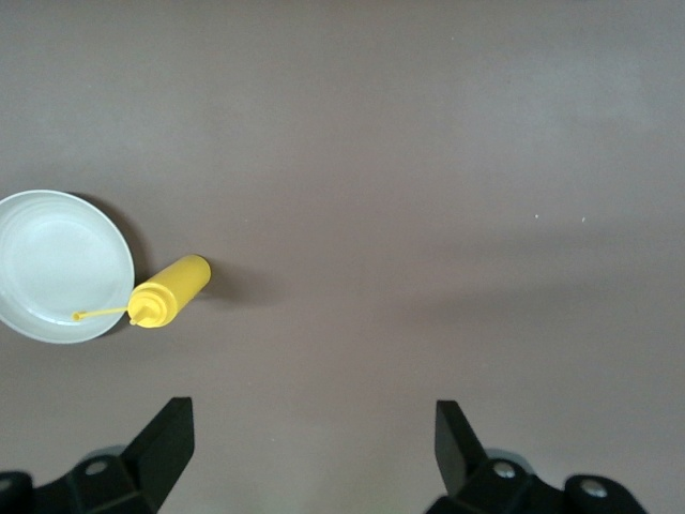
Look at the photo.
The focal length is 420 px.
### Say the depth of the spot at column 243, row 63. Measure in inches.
19.6

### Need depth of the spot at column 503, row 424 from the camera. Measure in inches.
24.2

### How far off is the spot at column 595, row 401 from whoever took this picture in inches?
24.1

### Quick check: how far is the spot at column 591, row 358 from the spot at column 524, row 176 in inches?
11.3

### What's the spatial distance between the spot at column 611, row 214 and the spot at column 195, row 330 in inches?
23.1

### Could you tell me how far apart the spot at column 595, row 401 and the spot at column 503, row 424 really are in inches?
5.6

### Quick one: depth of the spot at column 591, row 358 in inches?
23.5

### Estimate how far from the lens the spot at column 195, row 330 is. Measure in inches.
22.3

